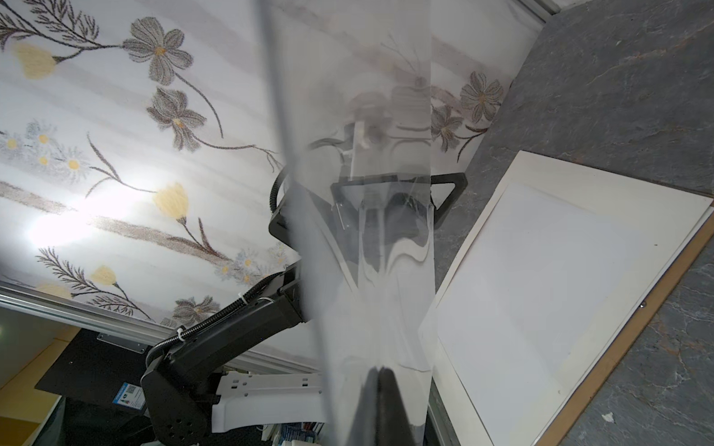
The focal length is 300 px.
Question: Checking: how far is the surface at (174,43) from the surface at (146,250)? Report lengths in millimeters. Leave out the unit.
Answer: 426

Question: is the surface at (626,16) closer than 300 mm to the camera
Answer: No.

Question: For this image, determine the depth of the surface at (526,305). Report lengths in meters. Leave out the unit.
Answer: 0.421

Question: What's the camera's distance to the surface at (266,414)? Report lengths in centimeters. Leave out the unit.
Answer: 45.5

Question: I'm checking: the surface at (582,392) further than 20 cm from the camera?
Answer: Yes.

